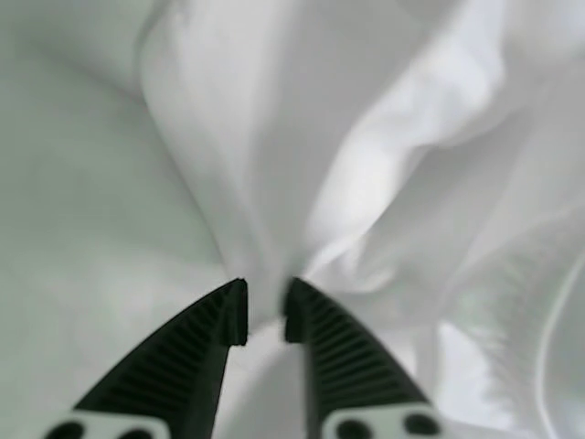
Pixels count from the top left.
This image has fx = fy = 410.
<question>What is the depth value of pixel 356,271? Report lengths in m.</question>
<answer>~0.145 m</answer>
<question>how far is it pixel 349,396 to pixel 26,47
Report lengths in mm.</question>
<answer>~141 mm</answer>
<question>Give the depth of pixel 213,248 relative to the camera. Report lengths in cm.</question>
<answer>~14.1 cm</answer>
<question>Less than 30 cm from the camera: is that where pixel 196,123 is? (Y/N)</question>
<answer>Y</answer>
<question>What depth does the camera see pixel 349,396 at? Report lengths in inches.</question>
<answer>~3.3 in</answer>
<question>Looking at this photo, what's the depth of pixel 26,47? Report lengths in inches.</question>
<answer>~5.1 in</answer>
